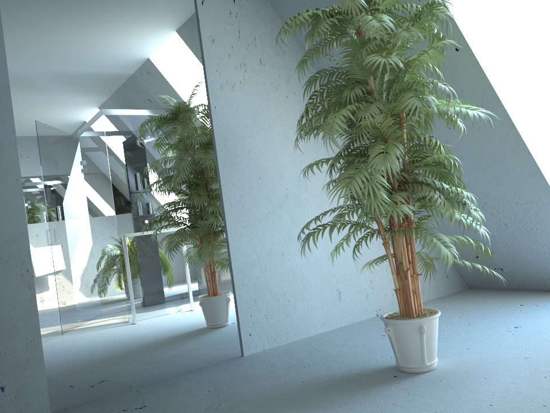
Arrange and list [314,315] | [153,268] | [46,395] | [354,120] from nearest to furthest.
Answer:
[354,120]
[46,395]
[153,268]
[314,315]

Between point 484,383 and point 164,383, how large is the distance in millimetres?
1625

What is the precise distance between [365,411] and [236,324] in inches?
49.9

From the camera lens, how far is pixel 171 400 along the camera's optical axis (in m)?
2.47

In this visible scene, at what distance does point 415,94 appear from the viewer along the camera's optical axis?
2.18 meters

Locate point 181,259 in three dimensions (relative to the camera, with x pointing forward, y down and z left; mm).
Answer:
(2972, 310, 542)

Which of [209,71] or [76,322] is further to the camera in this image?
[209,71]

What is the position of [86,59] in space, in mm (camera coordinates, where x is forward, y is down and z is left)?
(2787, -796, 1023)

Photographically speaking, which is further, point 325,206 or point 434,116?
point 325,206

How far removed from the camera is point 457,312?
3488 mm

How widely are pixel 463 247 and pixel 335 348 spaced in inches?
63.5

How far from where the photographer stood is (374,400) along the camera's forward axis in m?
2.11

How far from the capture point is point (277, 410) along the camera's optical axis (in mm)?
2145

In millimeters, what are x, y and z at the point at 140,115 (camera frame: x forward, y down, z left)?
(2923, -517, 765)

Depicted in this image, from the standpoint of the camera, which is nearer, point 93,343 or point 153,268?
point 93,343

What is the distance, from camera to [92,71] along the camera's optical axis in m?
2.80

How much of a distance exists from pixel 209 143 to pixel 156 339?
120 centimetres

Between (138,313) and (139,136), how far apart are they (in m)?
0.99

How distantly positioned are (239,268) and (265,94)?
3.80 ft

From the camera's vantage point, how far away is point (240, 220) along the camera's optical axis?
3.19 meters

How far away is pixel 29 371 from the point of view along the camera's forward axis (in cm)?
247

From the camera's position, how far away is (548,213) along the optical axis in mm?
3277

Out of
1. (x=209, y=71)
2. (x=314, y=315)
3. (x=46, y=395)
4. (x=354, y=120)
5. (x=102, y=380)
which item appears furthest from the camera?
(x=314, y=315)
